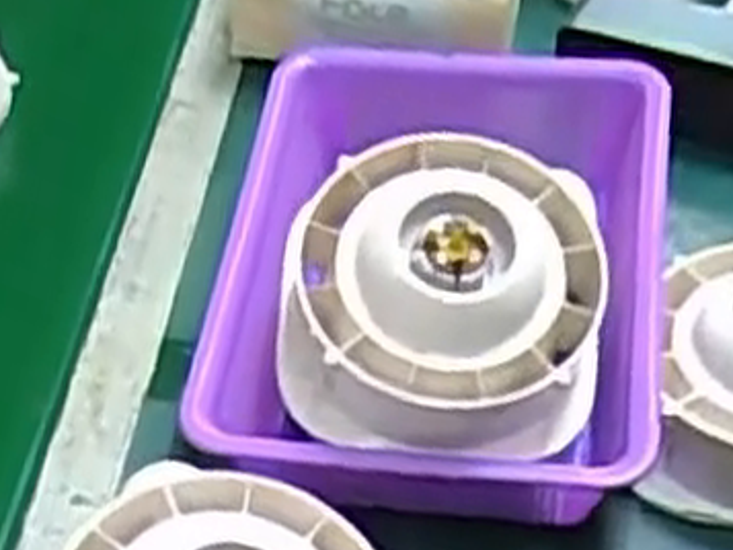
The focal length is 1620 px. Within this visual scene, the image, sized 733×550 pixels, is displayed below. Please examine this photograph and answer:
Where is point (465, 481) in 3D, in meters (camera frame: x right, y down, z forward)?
(0.041, 0.086, 0.677)

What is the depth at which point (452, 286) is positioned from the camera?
66.1 cm

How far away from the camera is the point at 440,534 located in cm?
72.0

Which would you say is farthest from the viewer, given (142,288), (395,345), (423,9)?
(423,9)

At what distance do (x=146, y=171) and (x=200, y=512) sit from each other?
1.106ft

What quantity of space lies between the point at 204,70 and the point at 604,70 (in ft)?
0.792

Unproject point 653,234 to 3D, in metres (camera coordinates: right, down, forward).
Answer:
(0.147, -0.020, 0.858)

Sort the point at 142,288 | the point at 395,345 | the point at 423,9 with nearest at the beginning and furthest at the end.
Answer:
the point at 395,345
the point at 142,288
the point at 423,9

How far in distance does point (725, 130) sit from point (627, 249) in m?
0.105

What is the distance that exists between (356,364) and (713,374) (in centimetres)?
16.1

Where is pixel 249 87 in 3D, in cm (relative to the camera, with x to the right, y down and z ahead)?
(-6.9, -10.9, 94.9)

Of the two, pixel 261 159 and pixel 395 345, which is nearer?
pixel 395 345

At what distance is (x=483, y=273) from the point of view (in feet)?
2.187

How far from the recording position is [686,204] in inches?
35.34

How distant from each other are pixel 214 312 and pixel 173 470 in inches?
6.85

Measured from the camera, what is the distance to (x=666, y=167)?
86.9cm

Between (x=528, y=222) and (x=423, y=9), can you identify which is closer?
(x=528, y=222)

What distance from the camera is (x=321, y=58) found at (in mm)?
853

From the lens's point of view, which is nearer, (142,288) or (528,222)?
(528,222)

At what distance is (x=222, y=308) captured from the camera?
77.1 centimetres

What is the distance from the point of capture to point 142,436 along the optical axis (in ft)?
2.561

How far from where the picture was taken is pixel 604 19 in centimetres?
92.8
